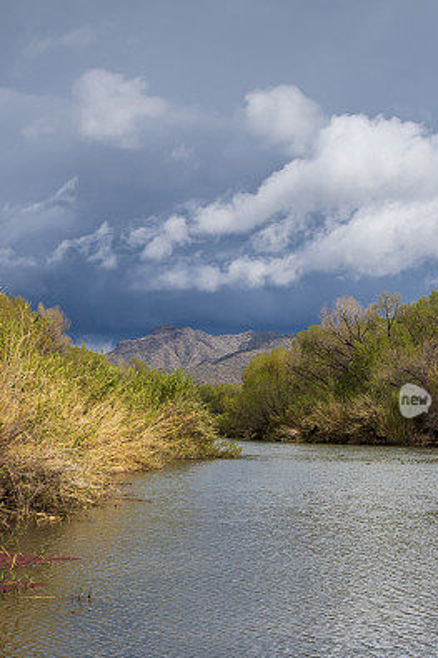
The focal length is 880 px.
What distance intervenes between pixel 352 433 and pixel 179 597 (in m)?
37.4

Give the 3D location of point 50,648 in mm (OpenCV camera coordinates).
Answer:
(-964, 1832, 4928)

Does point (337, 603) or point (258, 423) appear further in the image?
point (258, 423)

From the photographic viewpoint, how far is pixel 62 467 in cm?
1028

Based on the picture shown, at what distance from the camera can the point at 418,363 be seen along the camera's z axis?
41549 mm

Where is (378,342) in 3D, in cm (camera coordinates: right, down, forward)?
(910, 82, 5040)

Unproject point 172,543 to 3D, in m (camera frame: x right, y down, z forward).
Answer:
(-0.48, 2.21, 8.93)

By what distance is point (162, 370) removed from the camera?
2881cm

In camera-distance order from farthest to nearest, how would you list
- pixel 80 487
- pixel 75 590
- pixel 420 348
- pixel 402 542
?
1. pixel 420 348
2. pixel 80 487
3. pixel 402 542
4. pixel 75 590

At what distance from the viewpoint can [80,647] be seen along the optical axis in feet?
16.3

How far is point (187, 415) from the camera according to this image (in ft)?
87.3

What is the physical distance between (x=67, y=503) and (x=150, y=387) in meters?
14.0

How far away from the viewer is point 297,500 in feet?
45.1

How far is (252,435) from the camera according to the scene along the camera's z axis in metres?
54.5

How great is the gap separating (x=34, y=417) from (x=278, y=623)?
534 cm

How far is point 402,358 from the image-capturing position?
42286 millimetres

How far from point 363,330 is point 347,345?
4.66ft

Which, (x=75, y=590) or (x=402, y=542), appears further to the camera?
(x=402, y=542)

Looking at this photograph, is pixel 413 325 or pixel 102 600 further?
pixel 413 325

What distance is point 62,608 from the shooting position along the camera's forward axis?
5917mm

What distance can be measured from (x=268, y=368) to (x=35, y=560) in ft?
171

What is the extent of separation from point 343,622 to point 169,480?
40.8 ft

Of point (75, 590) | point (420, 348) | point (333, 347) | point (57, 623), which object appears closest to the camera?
point (57, 623)
